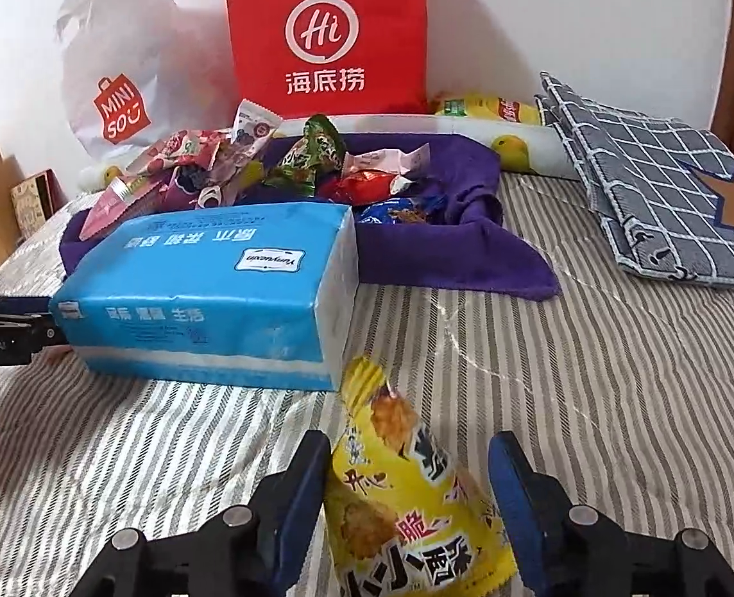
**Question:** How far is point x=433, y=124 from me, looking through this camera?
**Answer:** 37.4 cm.

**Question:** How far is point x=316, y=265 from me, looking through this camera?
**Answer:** 15.5 cm.

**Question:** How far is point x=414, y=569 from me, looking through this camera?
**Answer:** 8.7 cm.

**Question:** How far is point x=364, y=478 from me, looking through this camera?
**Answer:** 9.4 cm.

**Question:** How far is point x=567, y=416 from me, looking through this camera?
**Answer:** 15.5 cm.

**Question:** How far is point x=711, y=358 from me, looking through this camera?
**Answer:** 17.1 cm.

